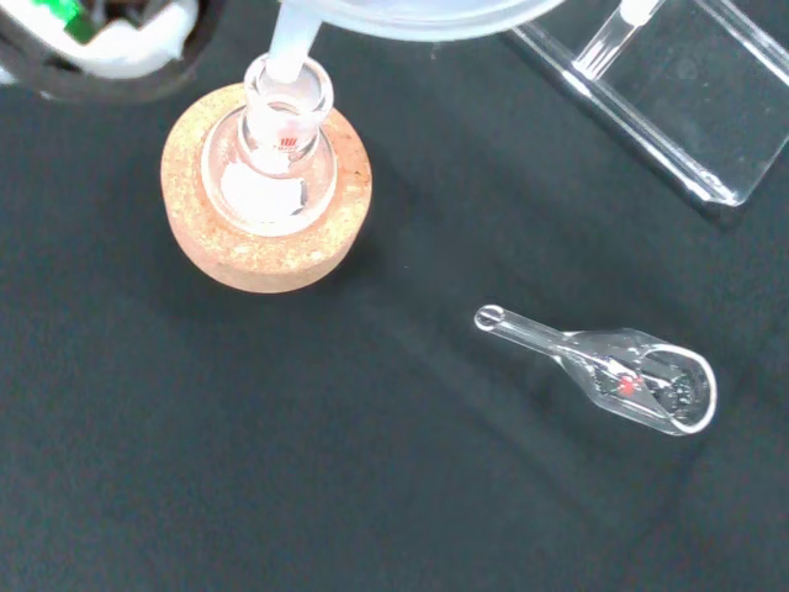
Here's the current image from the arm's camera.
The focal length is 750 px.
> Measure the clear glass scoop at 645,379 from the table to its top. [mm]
approximately 28 mm
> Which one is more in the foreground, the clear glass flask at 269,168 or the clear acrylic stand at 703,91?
the clear glass flask
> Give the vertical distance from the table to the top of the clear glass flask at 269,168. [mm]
approximately 94 mm
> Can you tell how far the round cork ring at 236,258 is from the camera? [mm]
approximately 277 mm
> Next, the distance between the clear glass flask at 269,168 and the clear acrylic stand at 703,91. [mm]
approximately 239 mm
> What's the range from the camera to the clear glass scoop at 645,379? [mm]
approximately 314 mm
